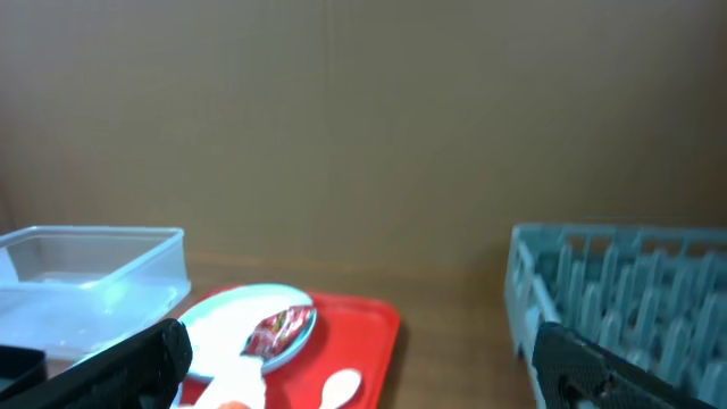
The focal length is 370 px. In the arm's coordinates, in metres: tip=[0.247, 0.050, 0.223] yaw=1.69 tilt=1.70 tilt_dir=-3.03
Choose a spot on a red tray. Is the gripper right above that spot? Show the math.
Red tray: pixel (352, 340)
Where the gripper would land: below the picture
Error right in the picture ≈ -0.023 m
Error up in the picture ≈ 0.307 m
Picture right, in the arm's axes = (cos(yaw), sin(yaw)) = (cos(1.69), sin(1.69)) = (-0.119, 0.993)
Picture up, in the arm's axes = (-sin(yaw), cos(yaw)) = (-0.993, -0.119)
Move = error right * picture right + error up * picture up = -0.023 * (-0.119, 0.993) + 0.307 * (-0.993, -0.119) = (-0.302, -0.059) m
Target = tip + move = (0.247, 0.050) + (-0.302, -0.059) = (-0.055, -0.009) m
Length of the move = sqrt((-0.302)^2 + (-0.059)^2) = 0.308 m
Lined up (within 0.02 m)? 0.308 >= 0.02, so no
